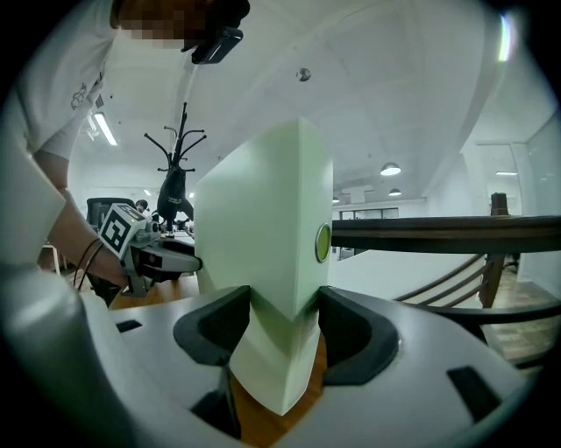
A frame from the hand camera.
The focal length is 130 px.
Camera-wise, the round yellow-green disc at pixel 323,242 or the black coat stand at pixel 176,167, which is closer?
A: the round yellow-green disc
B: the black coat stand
A
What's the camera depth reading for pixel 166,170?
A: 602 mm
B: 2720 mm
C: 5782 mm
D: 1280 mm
A
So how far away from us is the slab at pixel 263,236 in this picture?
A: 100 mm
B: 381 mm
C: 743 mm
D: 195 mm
A
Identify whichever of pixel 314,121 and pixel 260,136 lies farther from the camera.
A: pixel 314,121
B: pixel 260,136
A
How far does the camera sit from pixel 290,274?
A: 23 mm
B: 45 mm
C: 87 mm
C
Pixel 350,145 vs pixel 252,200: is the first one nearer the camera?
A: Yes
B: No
B
